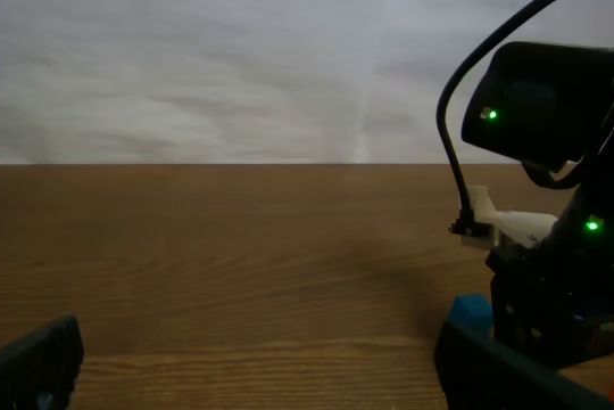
Input: How far is the blue cube at (470, 313) from the end effector fingertips? No need to be exact. Reply in plain English.
Output: Something like 0.30 meters.
